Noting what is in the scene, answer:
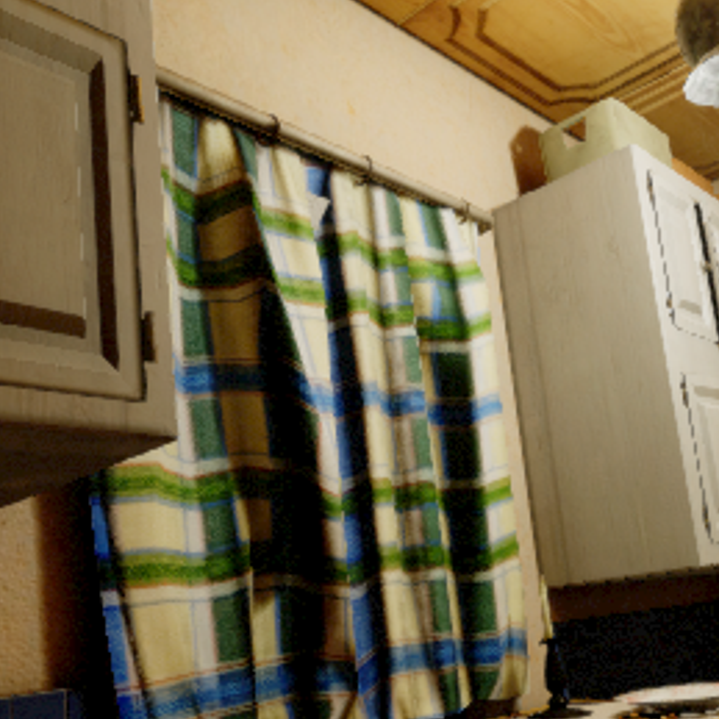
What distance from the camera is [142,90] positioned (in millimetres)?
1211

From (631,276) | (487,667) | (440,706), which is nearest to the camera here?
(440,706)

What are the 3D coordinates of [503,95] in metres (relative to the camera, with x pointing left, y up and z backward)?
(-0.48, 0.83, -2.92)

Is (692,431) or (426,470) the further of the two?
(692,431)

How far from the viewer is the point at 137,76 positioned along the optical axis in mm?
1203

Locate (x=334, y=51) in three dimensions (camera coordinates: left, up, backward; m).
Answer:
(0.05, 0.76, -2.36)

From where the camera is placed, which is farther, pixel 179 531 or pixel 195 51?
pixel 195 51

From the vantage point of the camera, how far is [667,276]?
2288mm

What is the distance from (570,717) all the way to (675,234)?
1.31 metres

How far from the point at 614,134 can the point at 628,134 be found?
0.17 ft

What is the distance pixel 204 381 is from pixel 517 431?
3.44 feet

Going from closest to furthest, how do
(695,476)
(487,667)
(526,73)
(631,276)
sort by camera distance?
1. (487,667)
2. (695,476)
3. (631,276)
4. (526,73)

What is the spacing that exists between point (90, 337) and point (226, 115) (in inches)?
36.7

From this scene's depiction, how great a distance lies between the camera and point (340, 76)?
2348 millimetres

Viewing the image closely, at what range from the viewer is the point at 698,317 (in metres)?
2.40

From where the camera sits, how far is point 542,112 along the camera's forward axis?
3.04m

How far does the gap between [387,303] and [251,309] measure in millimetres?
441

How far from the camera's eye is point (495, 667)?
1964 millimetres

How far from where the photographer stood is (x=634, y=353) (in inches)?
88.8

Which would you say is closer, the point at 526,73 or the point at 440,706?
the point at 440,706

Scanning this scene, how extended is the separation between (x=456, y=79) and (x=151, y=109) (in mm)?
1712

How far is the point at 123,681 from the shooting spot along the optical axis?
4.58 feet

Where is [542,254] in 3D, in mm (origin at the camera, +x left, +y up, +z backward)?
(-528, 286, -2518)
